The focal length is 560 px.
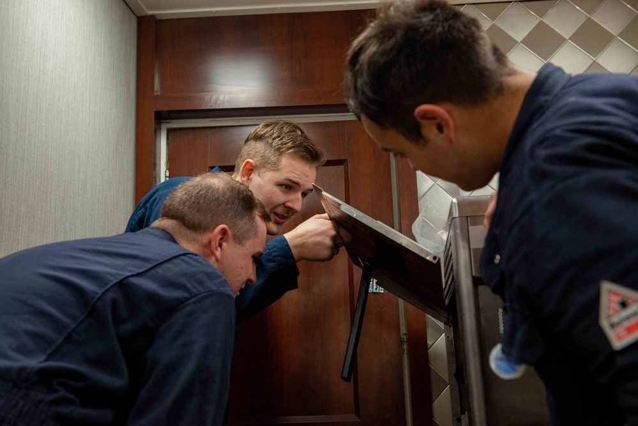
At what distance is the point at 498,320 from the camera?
1.01m

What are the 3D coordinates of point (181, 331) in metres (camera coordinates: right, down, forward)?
(-0.21, 0.18, 0.85)

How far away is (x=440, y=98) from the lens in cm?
62

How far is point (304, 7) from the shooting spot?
6.84 ft

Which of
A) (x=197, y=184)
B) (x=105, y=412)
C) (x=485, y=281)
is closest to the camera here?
(x=485, y=281)

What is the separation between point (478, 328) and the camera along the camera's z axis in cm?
99

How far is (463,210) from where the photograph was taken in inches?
40.4

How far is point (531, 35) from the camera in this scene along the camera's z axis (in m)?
2.04

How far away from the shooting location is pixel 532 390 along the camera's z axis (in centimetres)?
100

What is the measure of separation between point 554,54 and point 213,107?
1251mm

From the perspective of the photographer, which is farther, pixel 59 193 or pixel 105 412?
pixel 59 193

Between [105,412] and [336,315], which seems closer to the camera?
[105,412]

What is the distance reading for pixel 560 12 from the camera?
6.74 ft

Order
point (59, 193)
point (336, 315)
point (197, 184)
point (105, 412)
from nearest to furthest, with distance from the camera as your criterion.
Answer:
point (105, 412) < point (197, 184) < point (59, 193) < point (336, 315)

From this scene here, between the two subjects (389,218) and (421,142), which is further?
(389,218)

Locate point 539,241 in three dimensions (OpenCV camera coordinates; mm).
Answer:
(192, 24, 485)

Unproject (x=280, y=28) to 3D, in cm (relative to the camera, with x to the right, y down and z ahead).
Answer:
(-15, -69, 210)

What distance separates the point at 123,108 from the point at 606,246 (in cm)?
183

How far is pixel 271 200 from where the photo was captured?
1.60 m

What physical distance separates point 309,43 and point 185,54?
0.47 metres

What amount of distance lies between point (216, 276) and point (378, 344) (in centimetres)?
111

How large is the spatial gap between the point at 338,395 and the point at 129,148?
3.71ft

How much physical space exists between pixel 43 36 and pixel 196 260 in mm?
1008
